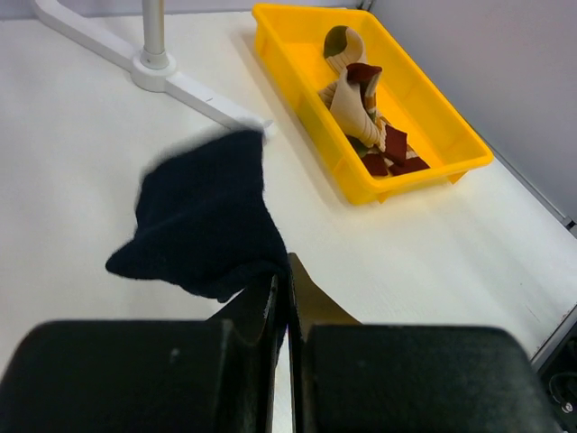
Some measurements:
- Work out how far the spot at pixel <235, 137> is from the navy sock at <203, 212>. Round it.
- 3 centimeters
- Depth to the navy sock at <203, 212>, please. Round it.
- 12 centimeters
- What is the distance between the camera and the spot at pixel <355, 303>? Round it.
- 38 centimeters
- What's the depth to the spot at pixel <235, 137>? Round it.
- 12 centimeters
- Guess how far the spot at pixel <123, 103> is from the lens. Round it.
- 44 centimeters
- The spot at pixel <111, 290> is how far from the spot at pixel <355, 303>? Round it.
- 24 centimeters
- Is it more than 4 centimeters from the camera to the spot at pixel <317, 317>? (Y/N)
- Y
